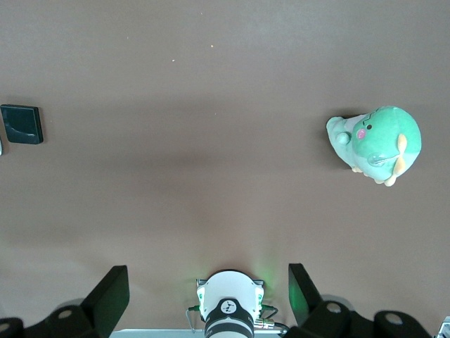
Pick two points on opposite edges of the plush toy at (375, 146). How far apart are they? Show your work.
True size ≈ 12.1 cm
Edge pixels: (369, 114), (384, 184)
Size in pixels = √((384 - 369)² + (184 - 114)²) = 72 px
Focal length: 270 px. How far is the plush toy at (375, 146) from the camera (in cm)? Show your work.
Depth = focal length · true size / size in pixels = 270 · 12.1 / 72 = 45.4 cm
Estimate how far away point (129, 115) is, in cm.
59.7
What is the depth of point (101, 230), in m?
0.718
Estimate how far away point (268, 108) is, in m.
0.580
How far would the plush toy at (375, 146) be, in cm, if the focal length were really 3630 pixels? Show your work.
Depth = focal length · true size / size in pixels = 3630 · 12.1 / 72 = 610.0 cm
